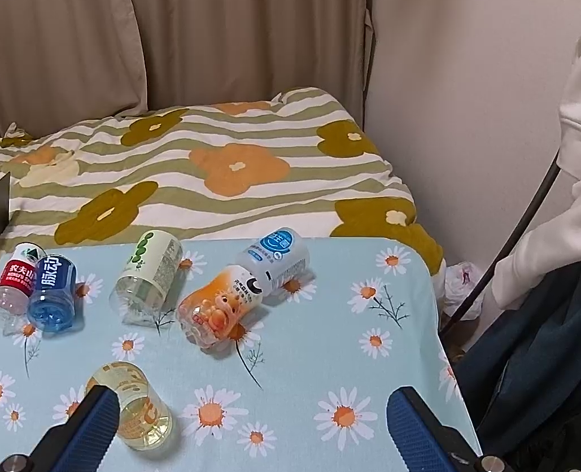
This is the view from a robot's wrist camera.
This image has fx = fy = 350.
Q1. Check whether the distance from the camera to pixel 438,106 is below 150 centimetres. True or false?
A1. True.

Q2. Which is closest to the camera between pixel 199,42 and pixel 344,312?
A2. Pixel 344,312.

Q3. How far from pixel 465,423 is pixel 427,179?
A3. ~94.1 centimetres.

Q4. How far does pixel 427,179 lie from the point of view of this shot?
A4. ~107.6 centimetres.

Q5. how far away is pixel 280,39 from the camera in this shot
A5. ~144.3 centimetres.

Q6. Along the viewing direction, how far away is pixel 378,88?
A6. ~136.7 centimetres.

